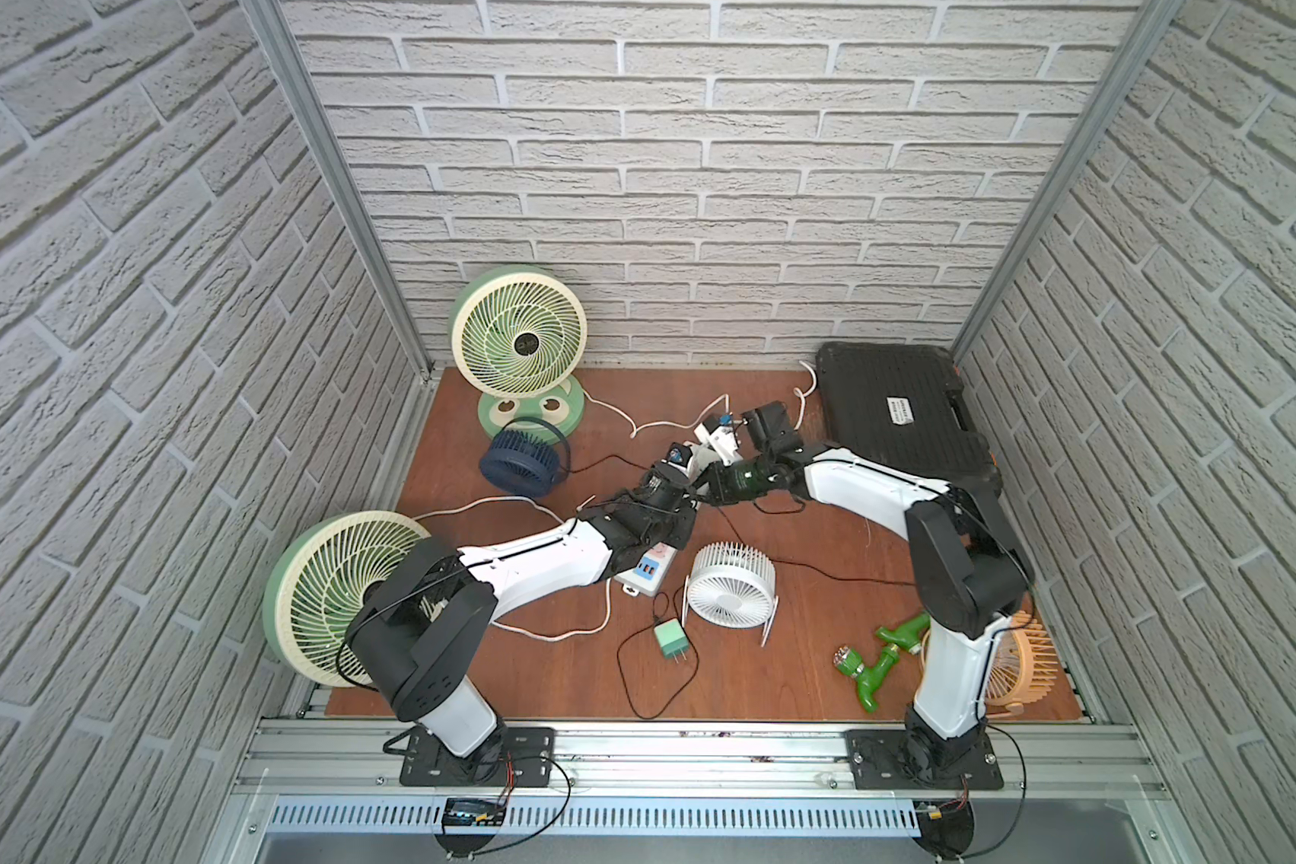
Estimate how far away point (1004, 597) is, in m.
0.522
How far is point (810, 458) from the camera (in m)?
0.706
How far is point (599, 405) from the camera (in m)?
1.146
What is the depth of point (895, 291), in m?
1.116
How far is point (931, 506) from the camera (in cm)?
53.2
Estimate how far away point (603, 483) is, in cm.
103.1
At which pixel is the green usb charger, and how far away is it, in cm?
(671, 630), 85.0 cm
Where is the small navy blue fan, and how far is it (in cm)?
(514, 463), 92.2 cm
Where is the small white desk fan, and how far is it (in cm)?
(732, 584), 78.7 cm
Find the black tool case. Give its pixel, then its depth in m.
(906, 401), 1.077 m
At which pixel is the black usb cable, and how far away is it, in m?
(654, 626), 0.849 m
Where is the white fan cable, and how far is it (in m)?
(454, 505), 1.010 m
